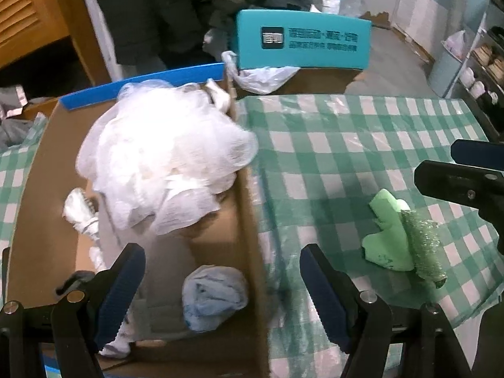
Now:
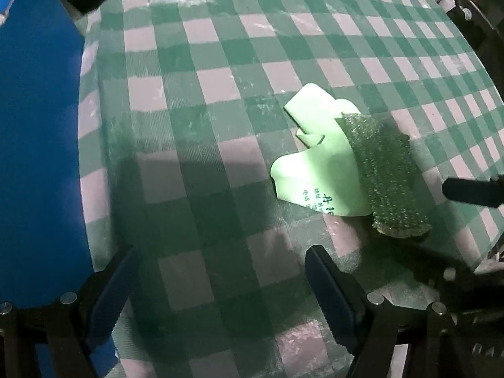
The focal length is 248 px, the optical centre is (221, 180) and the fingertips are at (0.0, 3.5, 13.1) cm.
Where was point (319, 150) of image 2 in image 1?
[387, 232]
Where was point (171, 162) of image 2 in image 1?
[312, 233]
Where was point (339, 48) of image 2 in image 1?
[400, 161]
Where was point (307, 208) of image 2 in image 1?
[380, 265]
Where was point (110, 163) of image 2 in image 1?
[278, 228]
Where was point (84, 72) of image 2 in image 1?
[248, 160]
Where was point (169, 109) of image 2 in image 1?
[309, 199]
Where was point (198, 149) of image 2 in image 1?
[325, 227]
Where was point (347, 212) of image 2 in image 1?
[400, 268]
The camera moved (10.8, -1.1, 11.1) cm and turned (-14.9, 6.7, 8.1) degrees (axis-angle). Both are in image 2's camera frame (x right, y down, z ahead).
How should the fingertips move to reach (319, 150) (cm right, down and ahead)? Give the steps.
Same point in image 1: (387, 232)
Lens distortion: too large to triangulate
Depth ≈ 17.3 cm
Right of the camera ≈ 7.2 cm
Down from the camera ≈ -2.2 cm
Offset = (right, down, depth) - fingertips = (7.2, -2.2, 17.3) - (0.0, 3.5, 13.1) = (7.2, -5.7, 4.2) cm
Between the fingers? no
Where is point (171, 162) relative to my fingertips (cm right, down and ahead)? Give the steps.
Same point in image 1: (312, 233)
Lens distortion: too large to triangulate
Depth ≈ 16.9 cm
Right of the camera = (x - centre x) · depth / focal length = (171 - 221) · 16.9 / 248 = -3.4 cm
Down from the camera = (y - centre y) · depth / focal length = (162 - 180) · 16.9 / 248 = -1.2 cm
Offset = (right, down, depth) - fingertips = (-3.4, -1.2, 16.9) - (0.0, 3.5, 13.1) = (-3.4, -4.7, 3.8) cm
Between the fingers? no
